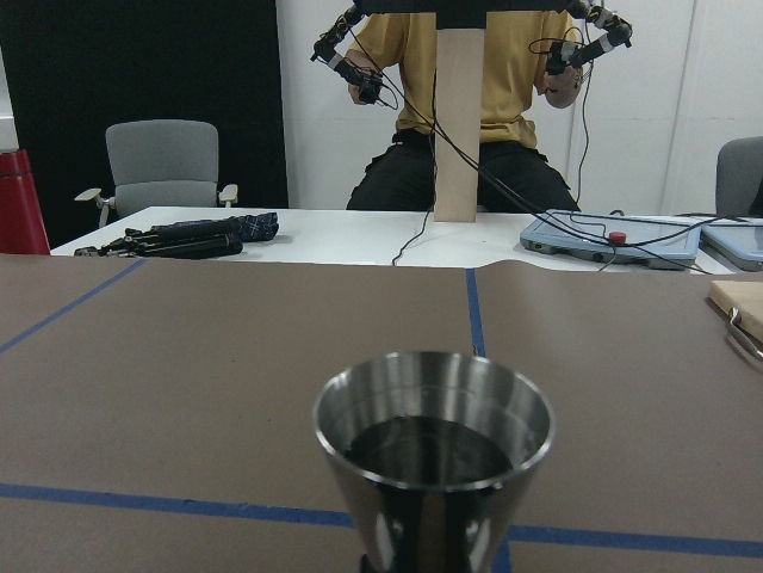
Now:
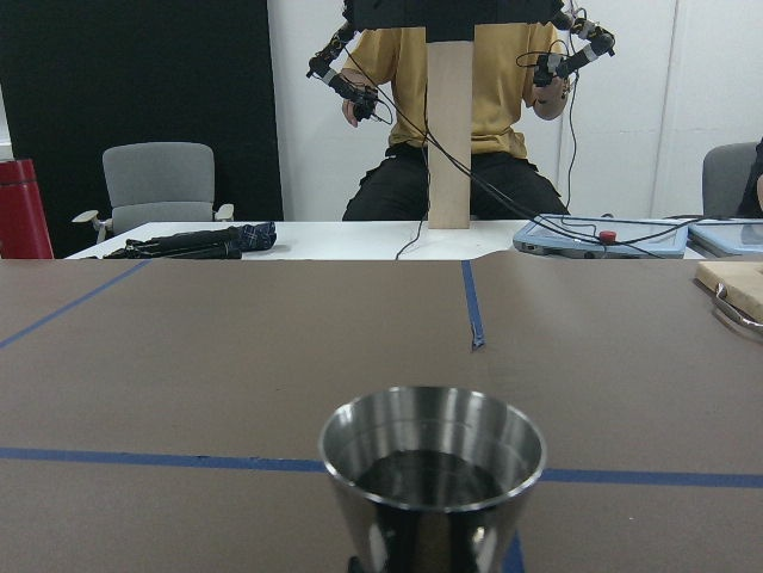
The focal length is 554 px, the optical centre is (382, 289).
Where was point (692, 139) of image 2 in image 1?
[706, 128]
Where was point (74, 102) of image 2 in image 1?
[77, 76]
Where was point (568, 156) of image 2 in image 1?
[578, 146]
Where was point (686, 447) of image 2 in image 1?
[694, 505]
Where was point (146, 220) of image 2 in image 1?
[148, 201]
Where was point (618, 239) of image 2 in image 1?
[628, 241]
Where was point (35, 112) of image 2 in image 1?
[37, 87]
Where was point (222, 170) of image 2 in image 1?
[226, 149]
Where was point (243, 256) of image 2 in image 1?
[244, 247]
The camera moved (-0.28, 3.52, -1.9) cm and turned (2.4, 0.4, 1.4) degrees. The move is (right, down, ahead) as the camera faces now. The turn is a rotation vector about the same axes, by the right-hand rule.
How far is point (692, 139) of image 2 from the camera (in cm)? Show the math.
Match in image 1: (706, 128)
Lens distortion: small
With the camera's turn undone = (706, 128) rotated by (-2.4, -0.4, -1.4) degrees = (693, 146)
Shift in y = 146 - 139 = 7 px, too small to triangulate
Depth ~ 238.5 cm
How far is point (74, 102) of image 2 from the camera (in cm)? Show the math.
Match in image 1: (77, 76)
Lens distortion: small
With the camera's turn undone = (77, 76) rotated by (-2.4, -0.4, -1.4) degrees = (72, 109)
Shift in y = 109 - 102 = 7 px, too small to triangulate
Depth ~ 230.9 cm
